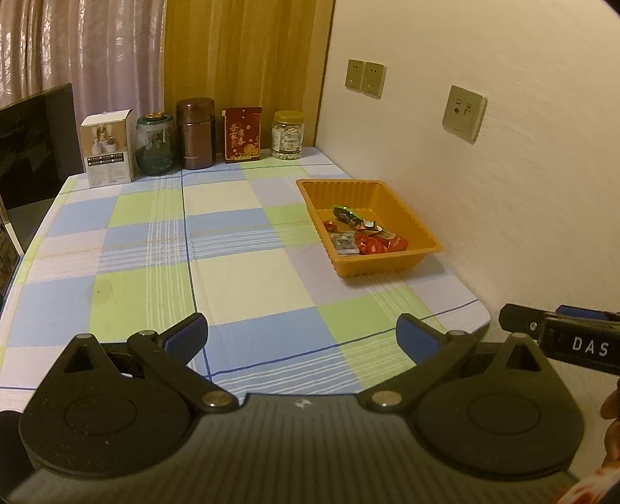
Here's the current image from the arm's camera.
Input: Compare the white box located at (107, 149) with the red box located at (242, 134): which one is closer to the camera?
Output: the white box
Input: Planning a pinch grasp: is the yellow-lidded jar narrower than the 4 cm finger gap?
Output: no
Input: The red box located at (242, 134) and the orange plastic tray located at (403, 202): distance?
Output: 47.8 cm
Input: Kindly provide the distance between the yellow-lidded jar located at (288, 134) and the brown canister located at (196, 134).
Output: 26.9 cm
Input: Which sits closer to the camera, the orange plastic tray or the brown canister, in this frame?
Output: the orange plastic tray
